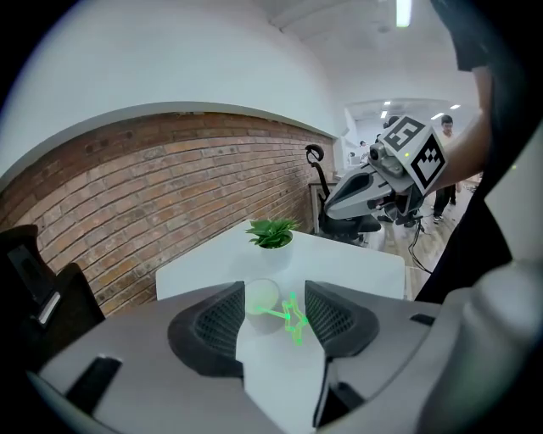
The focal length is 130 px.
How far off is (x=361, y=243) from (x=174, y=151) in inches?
75.82

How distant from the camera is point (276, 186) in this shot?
3.543 feet

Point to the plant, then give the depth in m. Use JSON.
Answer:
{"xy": [271, 233], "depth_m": 0.362}

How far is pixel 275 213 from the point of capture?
1110 millimetres

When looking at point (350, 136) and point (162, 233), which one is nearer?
point (162, 233)

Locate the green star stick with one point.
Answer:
[293, 317]

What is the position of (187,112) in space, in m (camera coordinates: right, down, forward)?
(-0.428, -0.535, 0.466)

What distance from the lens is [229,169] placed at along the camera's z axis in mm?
735

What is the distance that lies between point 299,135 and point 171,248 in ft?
5.073

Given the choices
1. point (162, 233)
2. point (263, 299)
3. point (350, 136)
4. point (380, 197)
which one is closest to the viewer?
point (380, 197)

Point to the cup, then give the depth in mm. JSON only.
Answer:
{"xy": [261, 298], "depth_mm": 211}

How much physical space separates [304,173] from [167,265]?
4.873ft

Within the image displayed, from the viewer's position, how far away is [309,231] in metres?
1.715

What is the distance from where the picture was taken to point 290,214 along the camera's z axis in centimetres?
129.5

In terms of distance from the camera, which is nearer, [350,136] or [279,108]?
[279,108]

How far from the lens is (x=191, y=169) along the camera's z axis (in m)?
0.569

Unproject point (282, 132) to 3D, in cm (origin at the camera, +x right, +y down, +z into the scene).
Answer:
(8.6, -78.9, 105.2)

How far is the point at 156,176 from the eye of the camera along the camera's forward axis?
44.8 centimetres

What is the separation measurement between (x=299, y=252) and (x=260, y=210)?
588 millimetres

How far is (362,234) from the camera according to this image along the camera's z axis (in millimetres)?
1391
